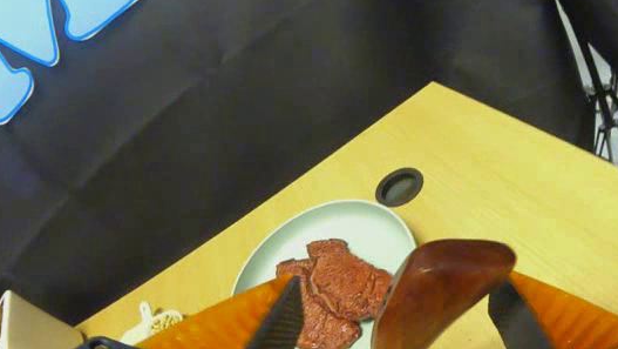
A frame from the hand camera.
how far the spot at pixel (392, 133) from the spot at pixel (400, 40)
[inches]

8.0 inches.

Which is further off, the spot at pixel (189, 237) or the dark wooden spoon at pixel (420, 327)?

The spot at pixel (189, 237).

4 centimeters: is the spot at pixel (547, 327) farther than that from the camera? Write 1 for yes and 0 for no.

1

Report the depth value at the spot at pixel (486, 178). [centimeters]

33.6 centimeters.

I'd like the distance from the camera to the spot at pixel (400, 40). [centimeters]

55.9 centimeters.

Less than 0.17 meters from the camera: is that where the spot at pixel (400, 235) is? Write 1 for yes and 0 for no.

0

